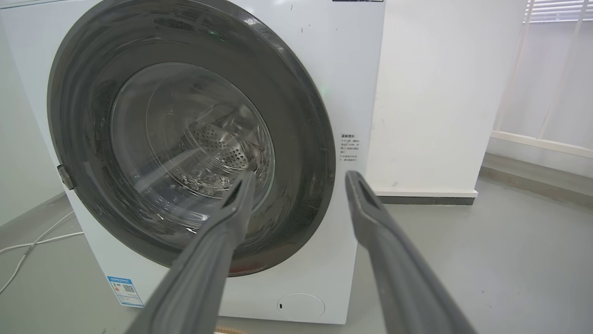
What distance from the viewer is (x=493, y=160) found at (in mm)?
1316

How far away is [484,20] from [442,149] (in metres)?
0.472

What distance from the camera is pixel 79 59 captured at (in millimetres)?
332

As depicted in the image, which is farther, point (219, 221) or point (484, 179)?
point (484, 179)

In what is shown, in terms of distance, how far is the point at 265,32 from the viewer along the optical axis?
0.925ft

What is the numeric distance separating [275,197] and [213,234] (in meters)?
0.331

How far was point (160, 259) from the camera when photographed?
18.37 inches

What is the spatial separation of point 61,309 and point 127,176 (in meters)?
0.578

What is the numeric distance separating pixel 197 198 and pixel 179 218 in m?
0.052

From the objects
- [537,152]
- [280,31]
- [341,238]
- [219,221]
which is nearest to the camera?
[219,221]

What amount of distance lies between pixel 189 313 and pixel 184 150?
450 mm

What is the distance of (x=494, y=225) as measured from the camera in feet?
3.040

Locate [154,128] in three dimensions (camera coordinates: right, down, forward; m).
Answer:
(-0.272, -0.073, 0.433)

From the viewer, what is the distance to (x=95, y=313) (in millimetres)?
631

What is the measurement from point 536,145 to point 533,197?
0.912 feet

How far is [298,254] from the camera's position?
0.485 metres

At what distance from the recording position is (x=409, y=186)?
104.5 cm

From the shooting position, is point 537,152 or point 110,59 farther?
point 537,152

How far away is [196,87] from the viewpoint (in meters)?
0.383

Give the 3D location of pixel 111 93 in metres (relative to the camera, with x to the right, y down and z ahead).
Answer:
(-0.309, -0.123, 0.371)

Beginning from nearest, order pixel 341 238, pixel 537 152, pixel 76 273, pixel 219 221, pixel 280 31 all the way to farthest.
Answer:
pixel 219 221, pixel 280 31, pixel 341 238, pixel 76 273, pixel 537 152

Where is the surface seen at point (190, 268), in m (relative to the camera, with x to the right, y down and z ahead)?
(-0.033, 0.032, 0.071)
